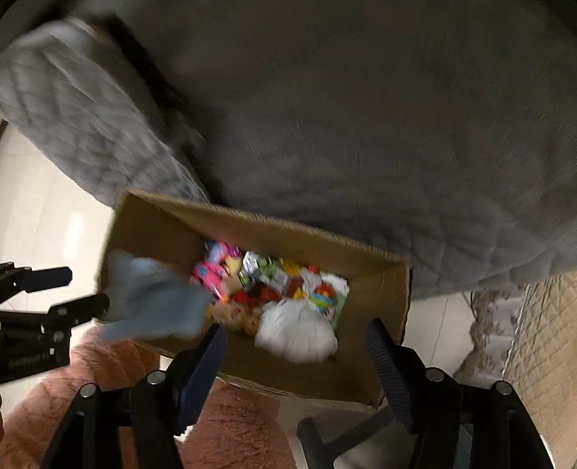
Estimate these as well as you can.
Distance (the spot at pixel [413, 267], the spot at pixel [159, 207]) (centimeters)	37.5
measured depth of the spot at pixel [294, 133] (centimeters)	14.4
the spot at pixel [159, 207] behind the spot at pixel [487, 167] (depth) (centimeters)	26.4
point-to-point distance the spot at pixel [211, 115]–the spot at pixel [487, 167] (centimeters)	15.9
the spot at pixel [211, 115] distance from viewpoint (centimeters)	14.2
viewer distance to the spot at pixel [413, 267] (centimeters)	29.1
